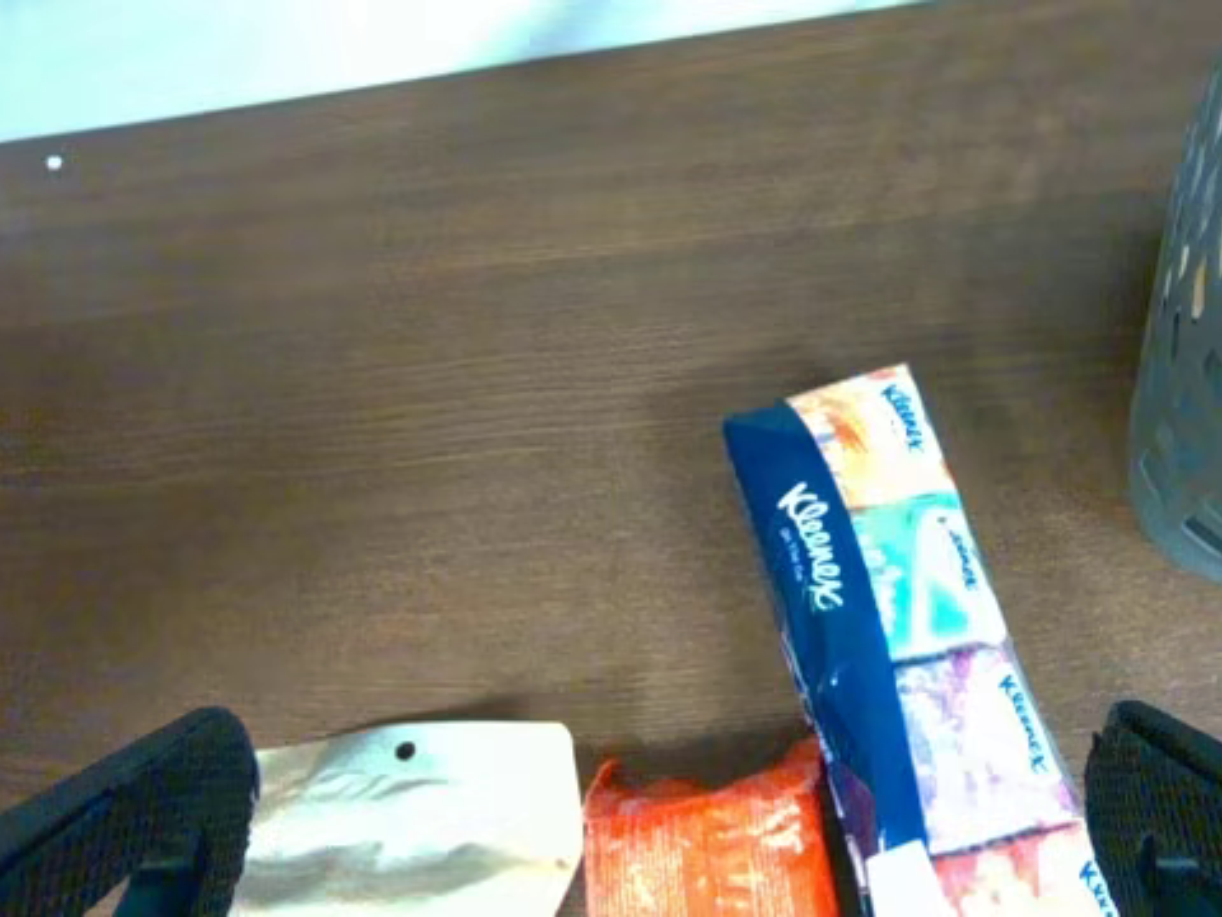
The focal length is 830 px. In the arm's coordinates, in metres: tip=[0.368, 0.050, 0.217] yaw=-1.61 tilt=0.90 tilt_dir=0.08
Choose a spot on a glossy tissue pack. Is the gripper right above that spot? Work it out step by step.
Glossy tissue pack: pixel (955, 798)
Spot straight below the gripper: (778, 816)
Offset right in the image ~ 0.053 m
Offset up in the image ~ 0.004 m
Image right, in the arm's axes = (cos(yaw), sin(yaw)) = (cos(-1.61), sin(-1.61)) = (-0.039, -0.999)
Image up, in the arm's axes = (-sin(yaw), cos(yaw)) = (0.999, -0.039)
Move = offset right * image right + offset up * image up = 0.053 * (-0.039, -0.999) + 0.004 * (0.999, -0.039) = (0.002, -0.053) m
New position = tip + move = (0.368, 0.050) + (0.002, -0.053) = (0.370, -0.003) m
Length of the move = sqrt(0.002**2 + (-0.053)**2) = 0.053 m
Lined up (within 0.02 m)? 0.053 >= 0.02, so no
